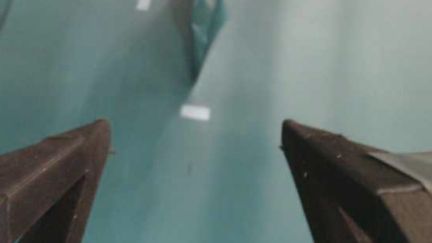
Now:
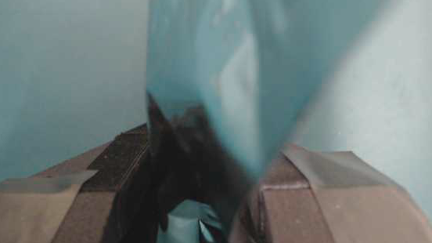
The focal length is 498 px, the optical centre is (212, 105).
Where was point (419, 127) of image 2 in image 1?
[332, 25]
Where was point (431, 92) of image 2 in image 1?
[342, 9]
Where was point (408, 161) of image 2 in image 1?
[323, 40]
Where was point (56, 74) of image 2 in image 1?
out of view
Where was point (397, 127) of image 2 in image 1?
[320, 24]
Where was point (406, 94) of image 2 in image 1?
[328, 9]
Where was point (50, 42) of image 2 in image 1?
out of view
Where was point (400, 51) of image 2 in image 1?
out of view
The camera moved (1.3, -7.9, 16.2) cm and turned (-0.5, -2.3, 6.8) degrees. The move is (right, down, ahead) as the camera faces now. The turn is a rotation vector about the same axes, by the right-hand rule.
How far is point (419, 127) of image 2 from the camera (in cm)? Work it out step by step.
Match in image 1: (332, 25)
Lens distortion: small
Without the rotation = (332, 25) rotated by (0.5, 2.3, -6.8) degrees = (343, 5)
Disparity in y = 5 - 127 = -122 px
Pixels from centre = 5 - 105 = -100 px
Depth = (focal length · move down - pixels from centre · move ahead) / disparity = (498 · (-7.9) - (-100) · 16.2) / (-122) = (-3934.2 - (-1620)) / (-122) = -2314.2 / (-122) = 19.0 cm
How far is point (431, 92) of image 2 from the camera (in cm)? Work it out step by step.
Match in image 1: (342, 9)
Lens distortion: small
Without the rotation = (342, 9) rotated by (0.5, 2.3, -6.8) degrees = (351, -13)
Disparity in y = -13 - 92 = -105 px
Pixels from centre = -13 - 105 = -118 px
Depth = (focal length · move down - pixels from centre · move ahead) / disparity = (498 · (-7.9) - (-118) · 16.2) / (-105) = (-3934.2 - (-1911.6)) / (-105) = -2022.6 / (-105) = 19.3 cm
